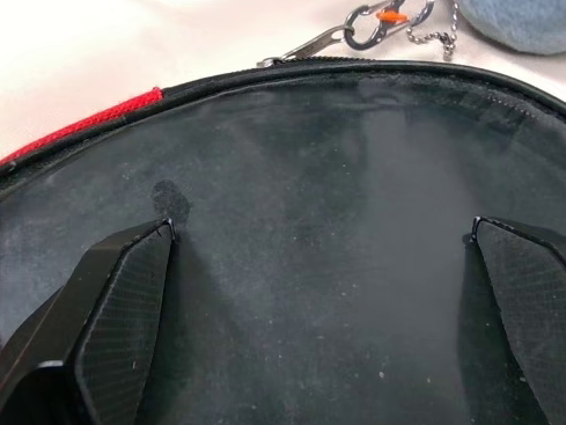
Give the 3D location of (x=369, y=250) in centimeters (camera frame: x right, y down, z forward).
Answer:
(1.9, 0.8, 10.2)

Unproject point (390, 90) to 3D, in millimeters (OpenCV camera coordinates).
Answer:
(30, -34, 126)

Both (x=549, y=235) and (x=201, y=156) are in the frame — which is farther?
(x=201, y=156)

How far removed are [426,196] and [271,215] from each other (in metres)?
0.038

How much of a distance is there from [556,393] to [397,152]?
6.3 cm

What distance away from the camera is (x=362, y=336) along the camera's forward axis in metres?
0.091

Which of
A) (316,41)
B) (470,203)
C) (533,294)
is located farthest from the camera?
(316,41)

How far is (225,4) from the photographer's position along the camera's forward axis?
0.169 meters

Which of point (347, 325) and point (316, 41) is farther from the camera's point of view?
point (316, 41)

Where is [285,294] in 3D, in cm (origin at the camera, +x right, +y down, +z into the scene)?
(0.0, 1.7, 9.6)

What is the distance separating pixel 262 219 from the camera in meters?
0.105

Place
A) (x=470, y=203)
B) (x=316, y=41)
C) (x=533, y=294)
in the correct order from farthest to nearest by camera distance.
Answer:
1. (x=316, y=41)
2. (x=470, y=203)
3. (x=533, y=294)

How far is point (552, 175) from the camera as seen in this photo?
0.112 metres

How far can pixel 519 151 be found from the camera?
0.116 meters

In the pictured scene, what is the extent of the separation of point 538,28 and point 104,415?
0.151m

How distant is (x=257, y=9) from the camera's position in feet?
0.547

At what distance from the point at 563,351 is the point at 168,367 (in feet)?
0.221

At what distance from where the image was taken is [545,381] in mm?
75

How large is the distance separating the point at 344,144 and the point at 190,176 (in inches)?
1.57

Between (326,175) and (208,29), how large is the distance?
0.084 meters

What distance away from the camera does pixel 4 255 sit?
9.2 centimetres

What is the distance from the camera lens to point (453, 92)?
126 millimetres
